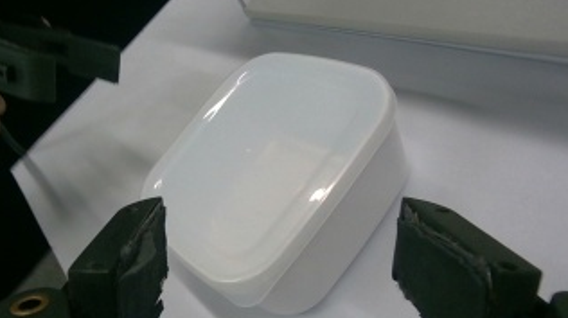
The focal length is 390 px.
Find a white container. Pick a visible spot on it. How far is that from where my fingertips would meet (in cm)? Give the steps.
Where the fingertips would meet: pixel (278, 225), depth ≈ 11.2 cm
White container: pixel (277, 176), depth ≈ 17.5 cm
Forward = object depth - fingertip depth = 17.5 - 11.2 = 6.3 cm
Right of the fingertips ≈ 0.5 cm
Down from the fingertips ≈ -1.8 cm
Straight-line distance = √(forward² + right² + down²) = √(6.3² + 0.5² + (-1.8)²) = 6.6 cm
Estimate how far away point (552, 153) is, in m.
0.183
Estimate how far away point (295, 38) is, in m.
0.332
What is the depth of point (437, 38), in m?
0.243
